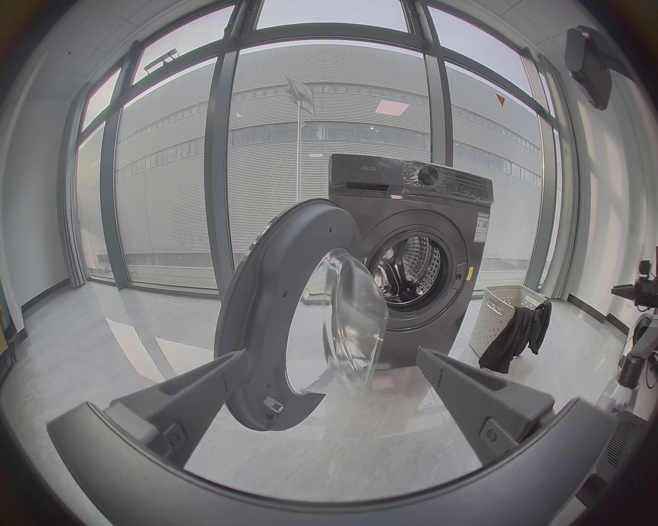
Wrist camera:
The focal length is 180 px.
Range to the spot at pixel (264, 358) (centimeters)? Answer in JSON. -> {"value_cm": 18.2}
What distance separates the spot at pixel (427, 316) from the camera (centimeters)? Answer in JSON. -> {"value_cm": 62.2}
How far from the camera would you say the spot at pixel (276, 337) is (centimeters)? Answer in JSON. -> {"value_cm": 19.4}
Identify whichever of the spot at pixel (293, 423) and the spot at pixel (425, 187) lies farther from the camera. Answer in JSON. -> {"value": "spot at pixel (425, 187)"}
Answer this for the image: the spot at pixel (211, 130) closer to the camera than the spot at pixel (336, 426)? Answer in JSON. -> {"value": false}
